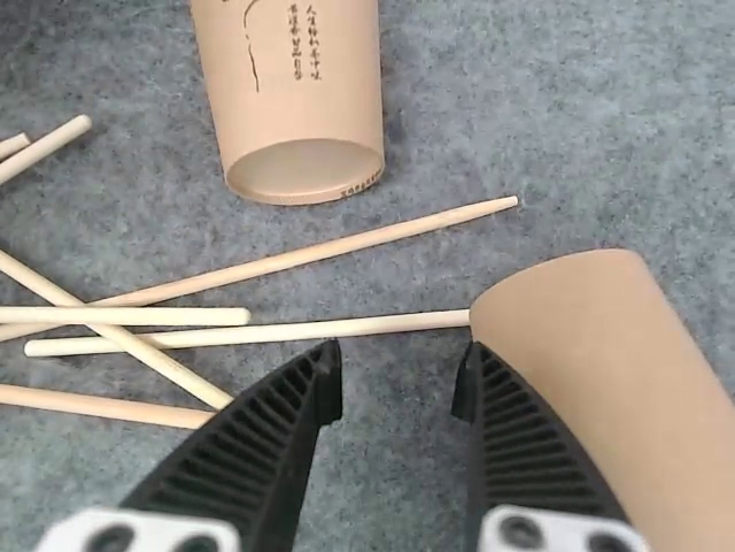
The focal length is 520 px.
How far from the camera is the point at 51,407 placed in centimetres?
15.4

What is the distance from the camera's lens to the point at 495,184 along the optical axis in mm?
196

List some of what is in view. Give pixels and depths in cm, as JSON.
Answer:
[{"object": "cup", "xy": [597, 358], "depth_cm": 12.1}]

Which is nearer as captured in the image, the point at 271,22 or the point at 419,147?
the point at 271,22

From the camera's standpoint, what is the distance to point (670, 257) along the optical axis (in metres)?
0.188

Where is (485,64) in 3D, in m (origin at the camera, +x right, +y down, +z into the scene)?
(0.044, -0.088, 0.216)

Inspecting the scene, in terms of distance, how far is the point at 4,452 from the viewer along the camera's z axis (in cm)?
16.2

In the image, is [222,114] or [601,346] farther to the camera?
[222,114]

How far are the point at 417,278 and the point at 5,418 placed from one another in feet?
0.466

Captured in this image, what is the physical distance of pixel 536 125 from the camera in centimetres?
20.5

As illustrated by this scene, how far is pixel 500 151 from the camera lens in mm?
201

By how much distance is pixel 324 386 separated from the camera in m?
0.118

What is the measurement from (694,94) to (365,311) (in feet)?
0.532

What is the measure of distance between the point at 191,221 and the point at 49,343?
6.1 centimetres

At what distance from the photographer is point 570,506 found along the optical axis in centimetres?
8.6

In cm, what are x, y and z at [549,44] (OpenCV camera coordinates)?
(7.2, -9.9, 22.0)

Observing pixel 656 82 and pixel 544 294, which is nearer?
pixel 544 294

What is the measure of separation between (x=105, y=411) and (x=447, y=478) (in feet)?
0.339
